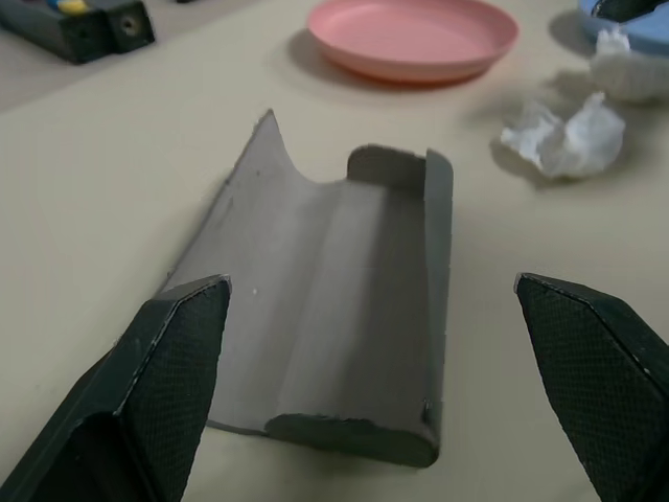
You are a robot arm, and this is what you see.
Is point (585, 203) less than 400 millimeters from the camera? Yes.
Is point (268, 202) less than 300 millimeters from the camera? Yes.
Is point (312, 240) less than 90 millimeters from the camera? No.
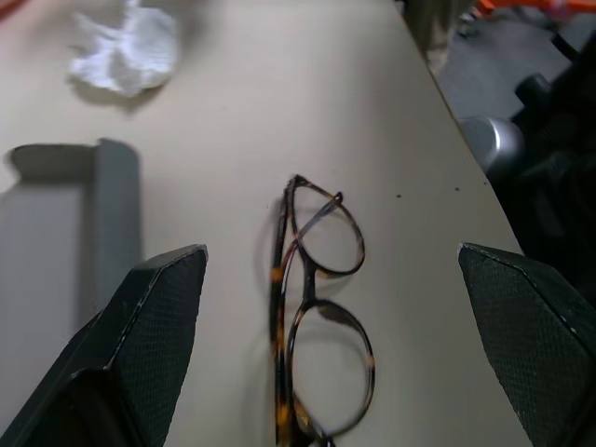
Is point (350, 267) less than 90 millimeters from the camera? No.
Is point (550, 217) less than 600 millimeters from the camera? Yes.
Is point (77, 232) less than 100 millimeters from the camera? No.
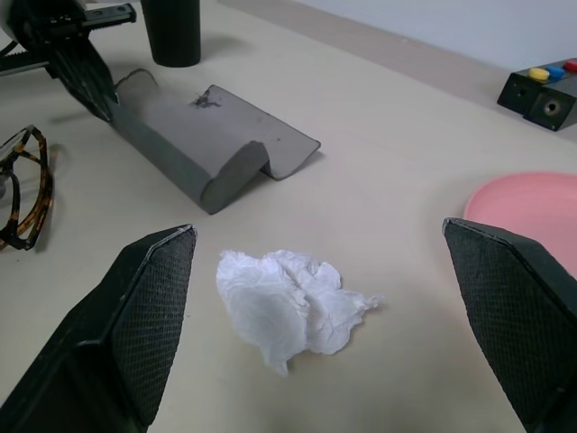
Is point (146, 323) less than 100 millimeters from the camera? Yes.
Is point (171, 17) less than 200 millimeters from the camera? No.
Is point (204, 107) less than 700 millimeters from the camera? Yes.
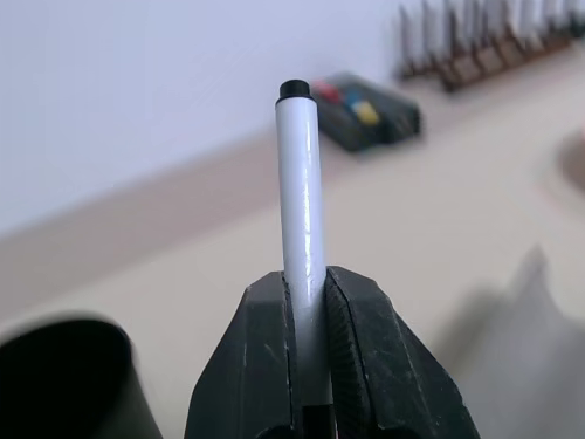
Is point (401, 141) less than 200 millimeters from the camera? No.
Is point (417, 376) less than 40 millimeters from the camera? No.
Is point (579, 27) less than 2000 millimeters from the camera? Yes.
